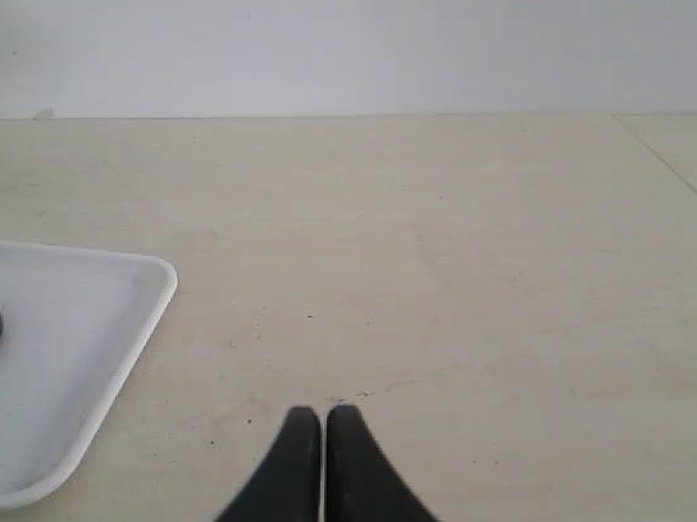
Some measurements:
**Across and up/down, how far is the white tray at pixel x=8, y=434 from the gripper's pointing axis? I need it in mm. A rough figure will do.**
left: 160 millimetres and down: 112 millimetres

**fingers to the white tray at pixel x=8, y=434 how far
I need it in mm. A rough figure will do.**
around 260 millimetres

